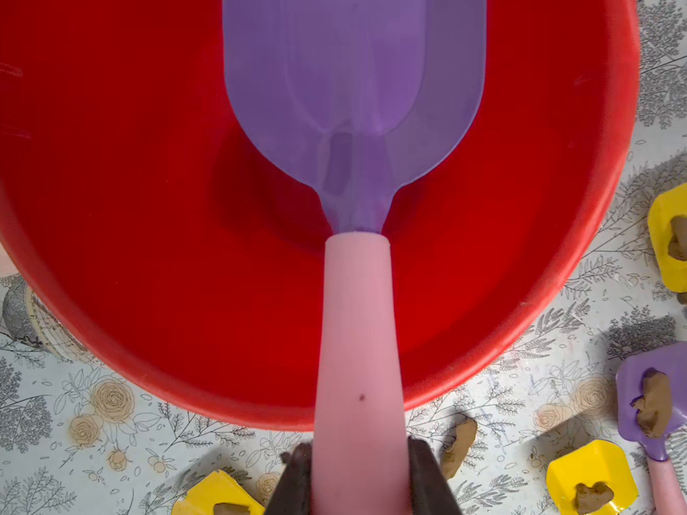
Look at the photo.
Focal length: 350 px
How far away does the red bucket at (95, 188) sit from the point where this was shot? About 0.139 meters.
Give the fingertip-relative position of the purple hand trowel at (354, 70), gripper frame. Left 0.001 meters, up 0.088 meters, forward 0.054 meters.
Please say whether the red bucket at (95, 188) lies to the right of the robot's hand. Yes or no? No.
